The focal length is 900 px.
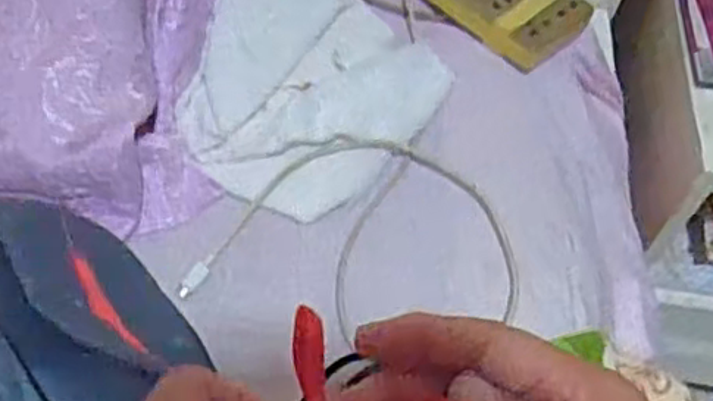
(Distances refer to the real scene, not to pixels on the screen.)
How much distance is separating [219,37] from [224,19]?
0.016 m

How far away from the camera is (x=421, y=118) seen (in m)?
0.664

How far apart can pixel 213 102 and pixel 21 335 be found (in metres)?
0.256

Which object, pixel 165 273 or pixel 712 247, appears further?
pixel 712 247

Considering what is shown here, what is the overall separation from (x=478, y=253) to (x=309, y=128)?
149 mm

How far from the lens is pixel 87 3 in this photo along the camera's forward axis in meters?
0.602

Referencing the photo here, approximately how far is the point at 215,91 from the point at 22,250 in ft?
0.711

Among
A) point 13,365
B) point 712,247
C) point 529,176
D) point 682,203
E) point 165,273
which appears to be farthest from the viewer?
point 712,247

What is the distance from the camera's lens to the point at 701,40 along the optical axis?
79.7 centimetres

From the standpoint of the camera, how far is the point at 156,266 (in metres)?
0.601

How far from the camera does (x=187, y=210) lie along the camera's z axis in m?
0.625

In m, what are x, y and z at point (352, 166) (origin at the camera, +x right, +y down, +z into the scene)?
(-0.003, -0.024, 0.644)

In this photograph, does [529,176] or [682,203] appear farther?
[682,203]

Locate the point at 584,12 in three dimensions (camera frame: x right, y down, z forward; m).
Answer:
(0.189, -0.156, 0.757)

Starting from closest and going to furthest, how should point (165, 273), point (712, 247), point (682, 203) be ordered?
point (165, 273)
point (682, 203)
point (712, 247)

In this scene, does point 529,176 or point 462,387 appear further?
point 529,176

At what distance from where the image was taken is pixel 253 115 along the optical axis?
0.656m

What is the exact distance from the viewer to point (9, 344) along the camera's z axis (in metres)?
0.449

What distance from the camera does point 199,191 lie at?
633mm

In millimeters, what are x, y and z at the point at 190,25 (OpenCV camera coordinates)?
(-125, -132, 671)

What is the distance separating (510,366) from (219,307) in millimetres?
335

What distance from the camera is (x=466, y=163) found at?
0.657 metres

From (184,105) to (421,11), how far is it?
20.8cm
